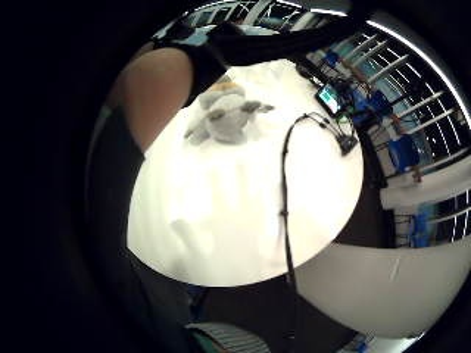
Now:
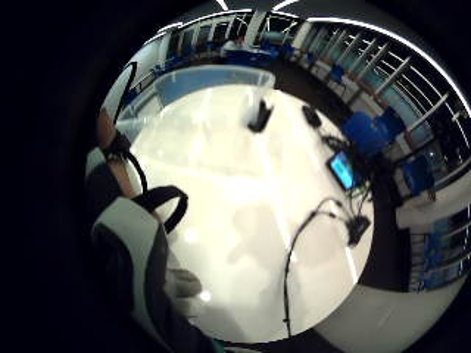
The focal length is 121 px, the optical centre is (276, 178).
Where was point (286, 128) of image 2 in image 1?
[281, 71]
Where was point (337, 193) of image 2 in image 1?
[325, 115]
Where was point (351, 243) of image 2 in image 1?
[342, 153]
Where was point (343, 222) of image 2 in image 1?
[333, 135]
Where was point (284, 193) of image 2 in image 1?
[280, 96]
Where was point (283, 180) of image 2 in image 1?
[279, 91]
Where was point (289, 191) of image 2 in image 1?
[284, 97]
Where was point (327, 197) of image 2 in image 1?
[316, 112]
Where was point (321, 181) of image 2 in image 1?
[310, 103]
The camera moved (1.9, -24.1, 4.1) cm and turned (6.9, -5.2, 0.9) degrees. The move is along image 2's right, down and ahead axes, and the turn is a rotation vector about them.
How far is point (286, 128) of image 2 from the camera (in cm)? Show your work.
Match in image 1: (281, 71)
Lens distortion: too large to triangulate
Depth by eye ≈ 39.7 cm
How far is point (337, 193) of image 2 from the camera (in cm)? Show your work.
Match in image 1: (325, 115)
Lens distortion: too large to triangulate
Depth by eye ≈ 35.9 cm
